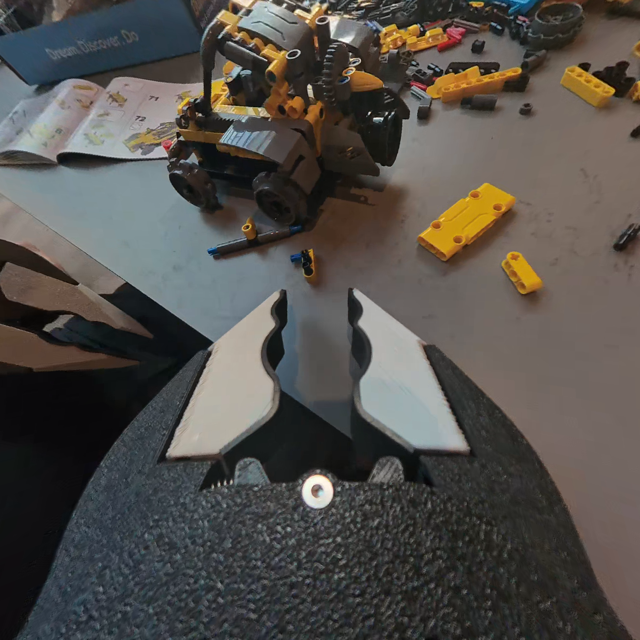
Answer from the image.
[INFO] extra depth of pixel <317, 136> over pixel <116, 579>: 12cm.
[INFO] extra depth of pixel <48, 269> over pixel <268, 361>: 11cm.
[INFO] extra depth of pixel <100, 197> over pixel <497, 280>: 12cm.
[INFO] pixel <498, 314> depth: 14cm.
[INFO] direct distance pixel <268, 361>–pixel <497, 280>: 14cm.
